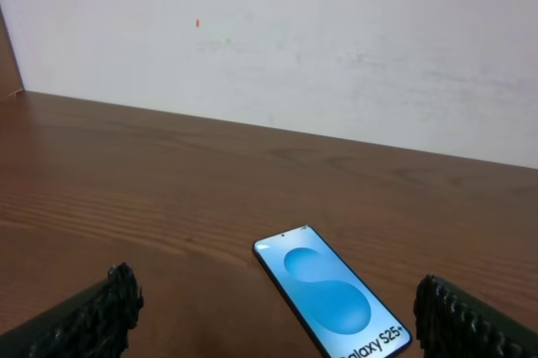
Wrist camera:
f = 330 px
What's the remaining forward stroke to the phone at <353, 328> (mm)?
113 mm
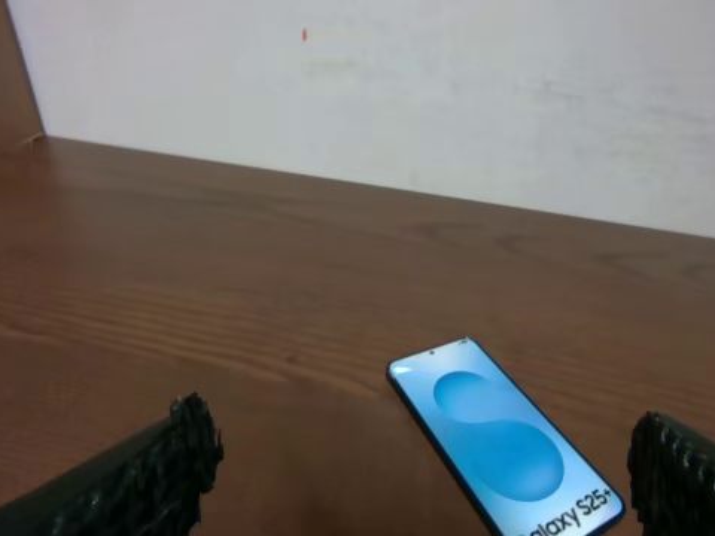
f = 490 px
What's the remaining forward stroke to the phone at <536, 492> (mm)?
113 mm
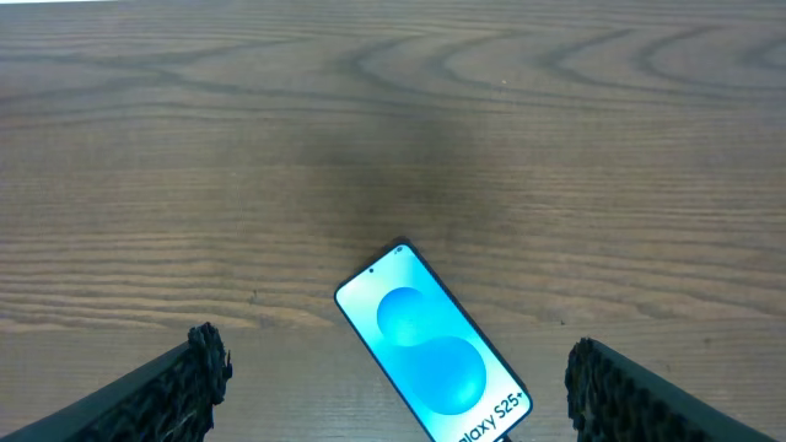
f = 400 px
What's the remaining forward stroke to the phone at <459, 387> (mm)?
135 mm
